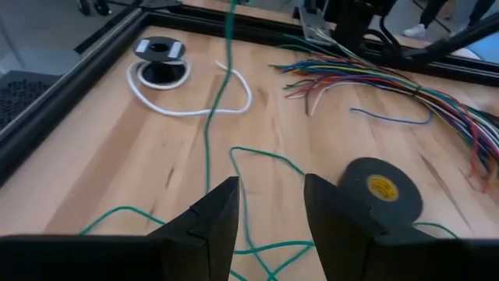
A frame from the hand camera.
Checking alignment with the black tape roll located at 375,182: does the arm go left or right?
right
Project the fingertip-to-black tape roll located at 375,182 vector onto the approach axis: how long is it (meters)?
approximately 0.122 m
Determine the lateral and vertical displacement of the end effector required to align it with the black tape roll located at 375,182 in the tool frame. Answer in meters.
0.111 m to the right, 0.065 m down
